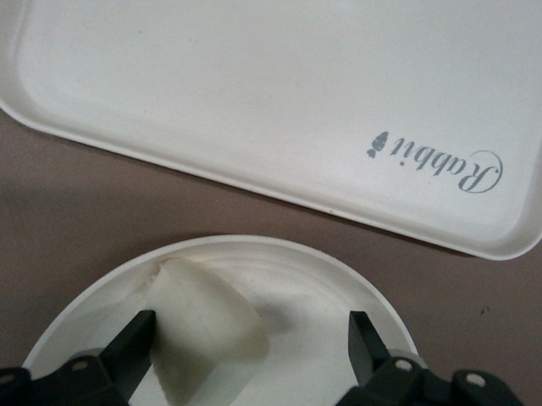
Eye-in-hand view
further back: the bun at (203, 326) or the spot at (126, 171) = The spot at (126, 171).
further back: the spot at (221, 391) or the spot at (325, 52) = The spot at (325, 52).
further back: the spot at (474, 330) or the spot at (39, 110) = The spot at (474, 330).
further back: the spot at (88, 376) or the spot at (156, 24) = The spot at (156, 24).
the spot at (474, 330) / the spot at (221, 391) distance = 16 centimetres.
